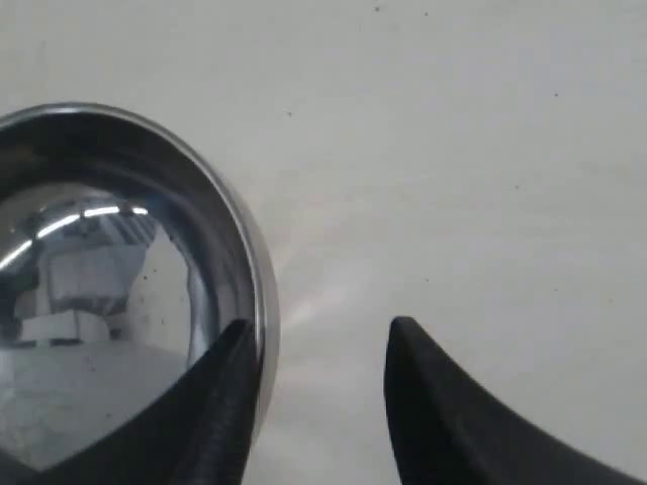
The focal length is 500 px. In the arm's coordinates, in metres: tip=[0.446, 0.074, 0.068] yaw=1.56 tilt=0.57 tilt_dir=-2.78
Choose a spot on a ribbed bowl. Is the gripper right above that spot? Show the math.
Ribbed bowl: pixel (102, 254)
Spot straight below the gripper: (359, 338)
Offset right in the picture ≈ -0.082 m
Offset up in the picture ≈ 0.028 m
Picture right, in the arm's axes = (cos(yaw), sin(yaw)) = (cos(1.56), sin(1.56)) = (0.011, 1.000)
Picture up, in the arm's axes = (-sin(yaw), cos(yaw)) = (-1.000, 0.011)
Move = offset right × picture right + offset up × picture up = -0.082 × (0.011, 1.000) + 0.028 × (-1.000, 0.011) = (-0.029, -0.082) m
New position = tip + move = (0.446, 0.074) + (-0.029, -0.082) = (0.417, -0.008) m
Length of the move = √((-0.029)² + (-0.082)²) = 0.087 m
Lined up (within 0.02 m)? 0.087 ≥ 0.02, so no
